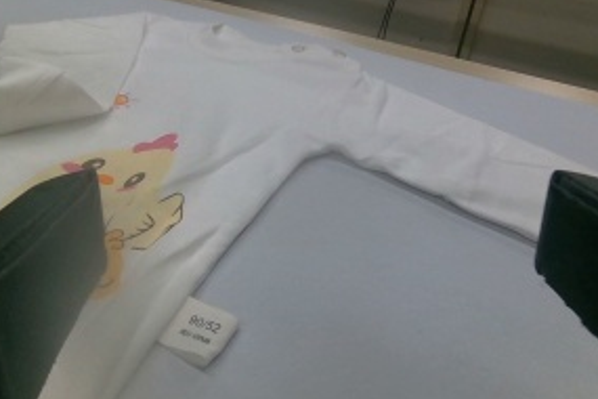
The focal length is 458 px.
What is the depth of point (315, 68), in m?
0.376
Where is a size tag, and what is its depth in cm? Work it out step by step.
Pixel: (196, 330)
Edges: (183, 356), (215, 308)
Size in the image = √((215 − 183)² + (356 − 308)²) = 58 px
Physical size ≈ 2.1 cm
Depth = focal length × physical size ÷ size in the image = 458 × 2.1 ÷ 58 = 16.6 cm
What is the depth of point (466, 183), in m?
0.256
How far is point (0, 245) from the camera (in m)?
0.061
